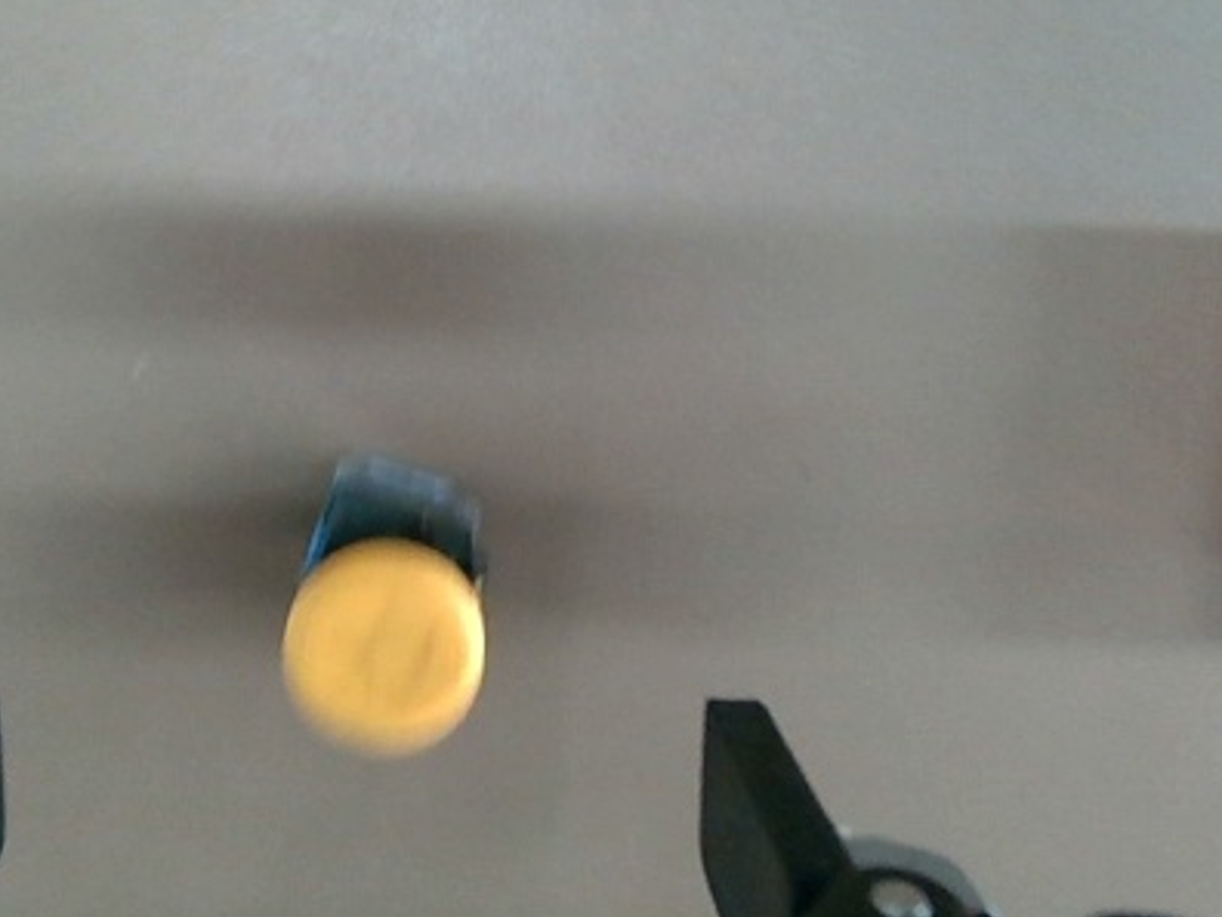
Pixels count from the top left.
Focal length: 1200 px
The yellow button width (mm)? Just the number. 38
